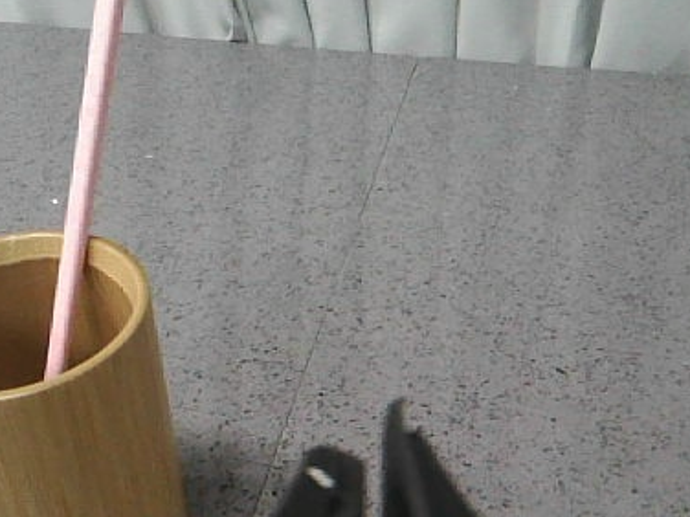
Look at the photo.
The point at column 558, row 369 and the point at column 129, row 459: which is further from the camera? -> the point at column 558, row 369
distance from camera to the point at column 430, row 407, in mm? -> 423 mm
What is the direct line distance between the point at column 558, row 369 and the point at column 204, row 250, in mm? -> 214 mm
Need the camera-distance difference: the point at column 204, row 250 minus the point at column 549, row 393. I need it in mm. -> 99 mm
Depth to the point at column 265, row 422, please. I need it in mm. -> 416 mm
